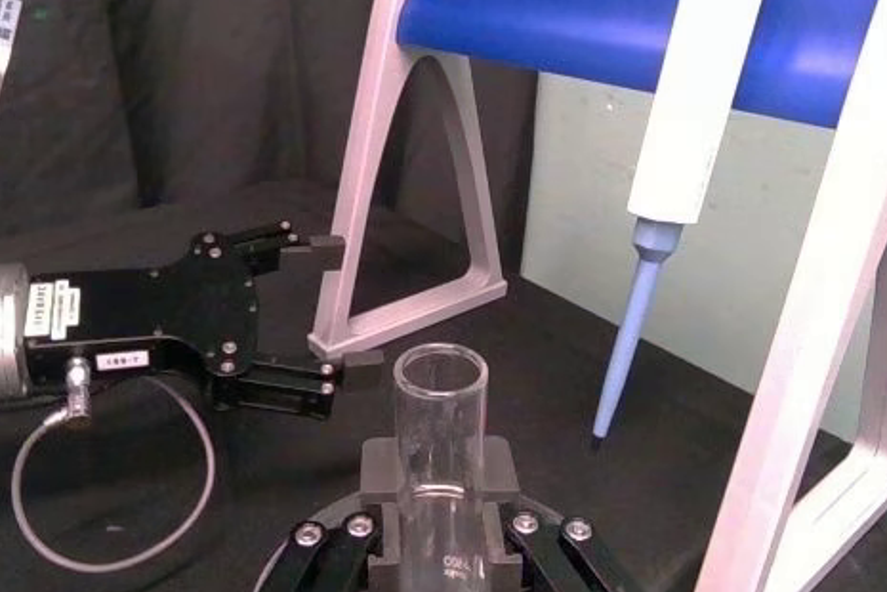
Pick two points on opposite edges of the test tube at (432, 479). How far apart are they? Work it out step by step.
True size ≈ 1.5 cm
Endpoints: (401, 479), (481, 479)
Apparent size = 481 - 401 = 80 px
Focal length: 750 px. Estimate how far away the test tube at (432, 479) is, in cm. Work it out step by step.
Depth = focal length × true size / apparent size = 750 × 1.5 / 80 = 14.1 cm
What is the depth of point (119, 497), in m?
0.387
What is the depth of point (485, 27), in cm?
39.7
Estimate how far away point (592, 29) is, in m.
0.344
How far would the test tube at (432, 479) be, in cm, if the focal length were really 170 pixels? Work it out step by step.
Depth = focal length × true size / apparent size = 170 × 1.5 / 80 = 3.2 cm
